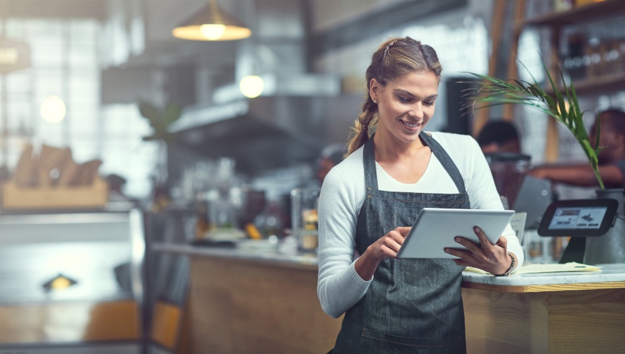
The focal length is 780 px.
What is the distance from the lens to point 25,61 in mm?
5125

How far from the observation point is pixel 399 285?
1776 mm

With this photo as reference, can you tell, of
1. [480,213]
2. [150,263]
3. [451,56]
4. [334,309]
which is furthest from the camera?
[451,56]

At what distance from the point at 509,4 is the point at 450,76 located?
0.80 m

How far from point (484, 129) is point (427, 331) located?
2.30 meters

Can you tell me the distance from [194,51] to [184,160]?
1.83 m

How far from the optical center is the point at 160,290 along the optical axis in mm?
4156

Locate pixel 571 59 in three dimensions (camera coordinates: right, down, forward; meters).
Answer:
(1.45, -0.66, 4.34)

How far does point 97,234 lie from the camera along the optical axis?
4.15 metres

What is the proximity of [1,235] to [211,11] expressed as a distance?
65.2 inches

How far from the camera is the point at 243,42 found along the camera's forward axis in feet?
20.7

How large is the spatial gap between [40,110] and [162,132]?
6.81 metres

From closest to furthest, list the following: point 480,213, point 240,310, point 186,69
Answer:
1. point 480,213
2. point 240,310
3. point 186,69

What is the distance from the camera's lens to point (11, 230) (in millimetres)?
4102

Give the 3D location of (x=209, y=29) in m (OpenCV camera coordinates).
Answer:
(-0.62, -0.89, 4.69)

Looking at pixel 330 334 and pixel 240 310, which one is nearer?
pixel 330 334

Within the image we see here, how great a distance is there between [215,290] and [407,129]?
2161mm

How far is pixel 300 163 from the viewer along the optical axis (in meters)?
6.73

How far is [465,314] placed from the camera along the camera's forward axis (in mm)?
2123

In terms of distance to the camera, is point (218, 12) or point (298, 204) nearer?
point (298, 204)

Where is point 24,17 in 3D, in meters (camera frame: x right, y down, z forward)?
(-4.14, -2.29, 11.16)

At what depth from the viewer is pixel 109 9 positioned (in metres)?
10.2

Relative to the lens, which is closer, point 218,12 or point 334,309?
point 334,309
